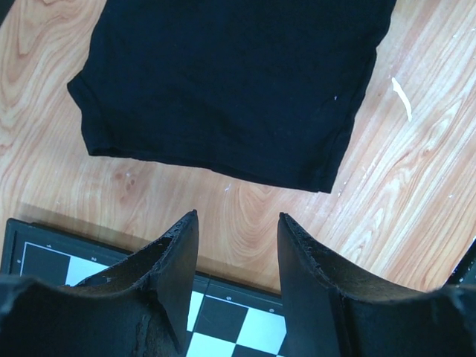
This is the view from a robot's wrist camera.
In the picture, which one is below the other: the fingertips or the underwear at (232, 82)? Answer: the fingertips
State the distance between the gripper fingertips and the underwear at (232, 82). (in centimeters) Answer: approx 11.2 centimeters
